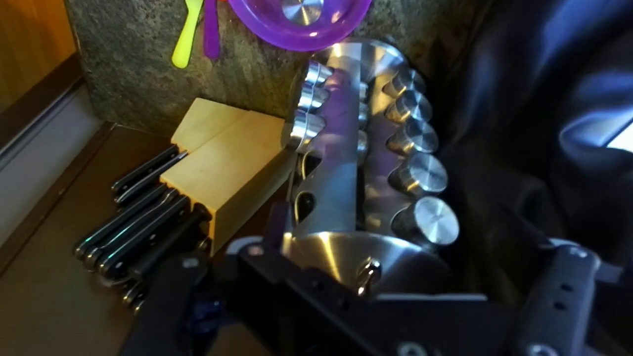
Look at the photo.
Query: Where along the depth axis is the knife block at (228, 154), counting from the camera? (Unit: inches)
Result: It's roughly 20.4 in from the lens.
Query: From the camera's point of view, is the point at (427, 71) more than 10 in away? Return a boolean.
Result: True
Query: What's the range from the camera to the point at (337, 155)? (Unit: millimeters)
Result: I'd estimate 351 mm.
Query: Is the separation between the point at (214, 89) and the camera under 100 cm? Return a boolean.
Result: True
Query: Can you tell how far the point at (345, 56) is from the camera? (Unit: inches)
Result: 20.3 in.
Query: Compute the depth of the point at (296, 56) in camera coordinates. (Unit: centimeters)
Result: That's 54.9 cm.
